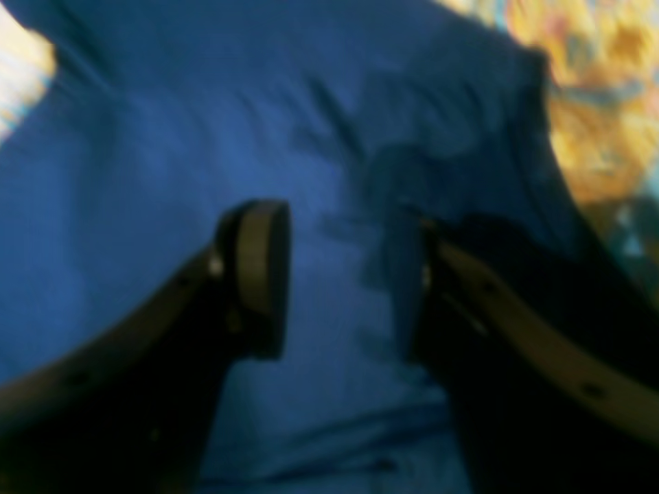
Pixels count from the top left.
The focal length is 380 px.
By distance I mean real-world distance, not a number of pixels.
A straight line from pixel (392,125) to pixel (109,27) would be 0.207 meters long.
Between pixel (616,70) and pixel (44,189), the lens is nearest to pixel (616,70).
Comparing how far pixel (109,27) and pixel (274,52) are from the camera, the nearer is pixel (274,52).
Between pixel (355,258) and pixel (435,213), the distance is 0.047 meters.
